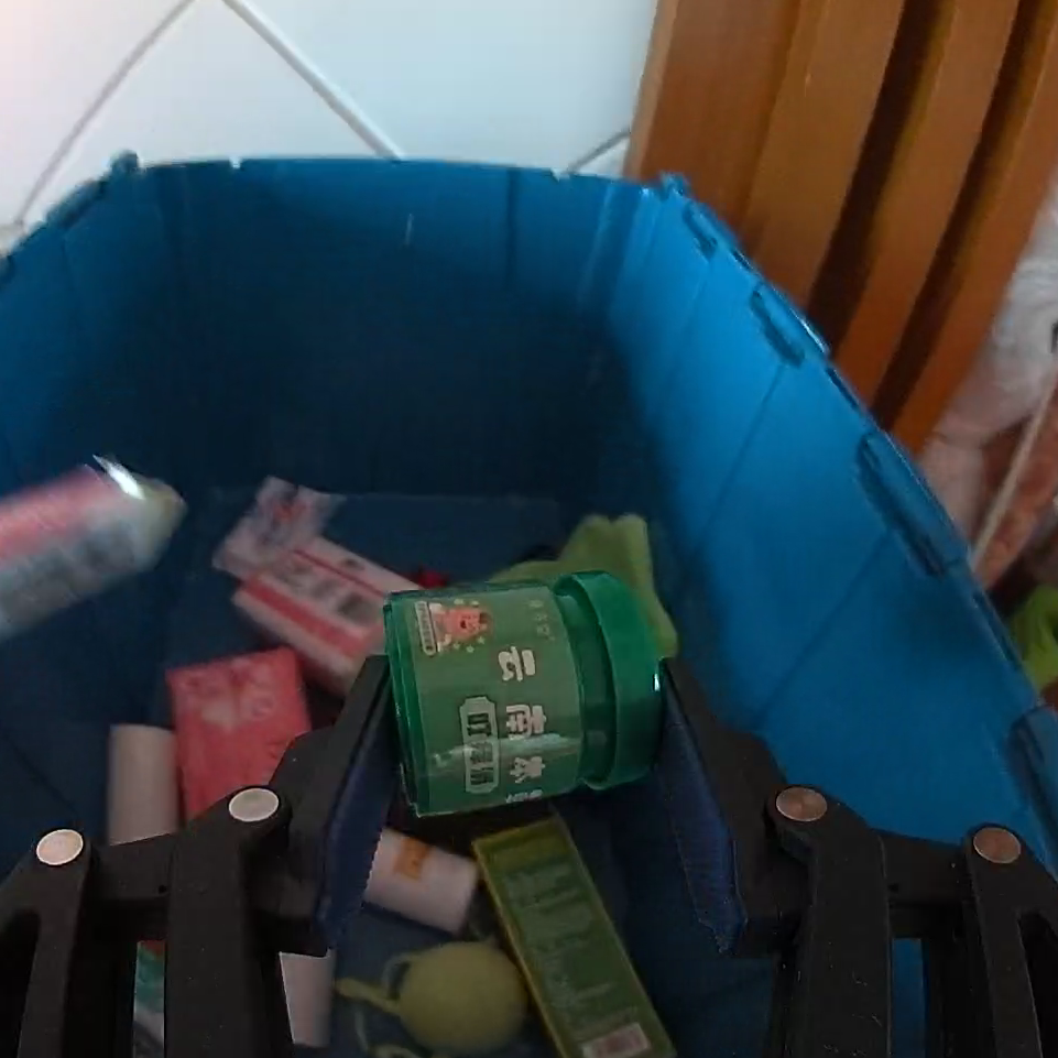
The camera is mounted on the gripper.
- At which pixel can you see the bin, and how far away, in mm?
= column 433, row 318, 492 millimetres
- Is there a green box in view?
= yep
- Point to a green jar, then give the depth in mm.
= column 515, row 698, 100 millimetres
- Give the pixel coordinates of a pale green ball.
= column 460, row 1001
